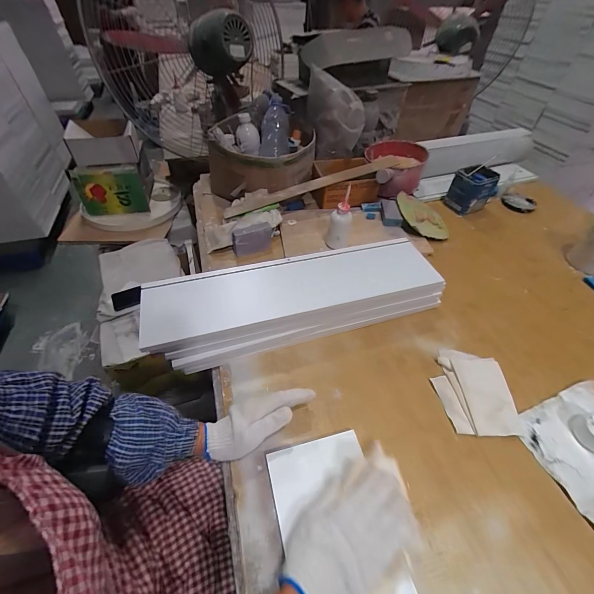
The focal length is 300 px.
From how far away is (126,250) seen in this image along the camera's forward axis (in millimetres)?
1105

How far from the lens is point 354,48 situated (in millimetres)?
830

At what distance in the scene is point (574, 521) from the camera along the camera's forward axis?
413 mm

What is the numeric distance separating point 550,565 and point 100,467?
577 mm

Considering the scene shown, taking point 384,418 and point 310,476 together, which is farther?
point 384,418

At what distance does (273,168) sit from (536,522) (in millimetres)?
873

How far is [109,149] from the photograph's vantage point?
3.704 feet

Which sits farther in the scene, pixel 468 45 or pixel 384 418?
pixel 468 45

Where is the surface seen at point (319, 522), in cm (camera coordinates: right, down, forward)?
(2.8, 27.6, 36.2)

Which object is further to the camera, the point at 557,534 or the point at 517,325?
the point at 517,325

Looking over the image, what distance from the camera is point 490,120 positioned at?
172.8cm

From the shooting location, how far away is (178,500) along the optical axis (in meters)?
0.455

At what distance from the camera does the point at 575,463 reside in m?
0.466

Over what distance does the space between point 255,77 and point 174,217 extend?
2.077 feet

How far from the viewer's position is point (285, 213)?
879 millimetres

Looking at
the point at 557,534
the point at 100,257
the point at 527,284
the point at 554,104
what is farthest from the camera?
the point at 554,104

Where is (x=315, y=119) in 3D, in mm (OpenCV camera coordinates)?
(57, -531, 884)

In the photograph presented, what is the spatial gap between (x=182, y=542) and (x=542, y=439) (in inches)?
22.96

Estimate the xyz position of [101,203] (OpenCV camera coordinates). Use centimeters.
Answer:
(-80.8, -38.6, 122.0)

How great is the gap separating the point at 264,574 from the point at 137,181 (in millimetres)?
1292

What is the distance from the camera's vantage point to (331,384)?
1.780 ft

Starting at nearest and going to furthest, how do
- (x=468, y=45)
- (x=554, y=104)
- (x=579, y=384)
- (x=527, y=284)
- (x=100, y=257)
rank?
(x=579, y=384), (x=527, y=284), (x=100, y=257), (x=468, y=45), (x=554, y=104)

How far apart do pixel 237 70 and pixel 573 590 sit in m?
1.364
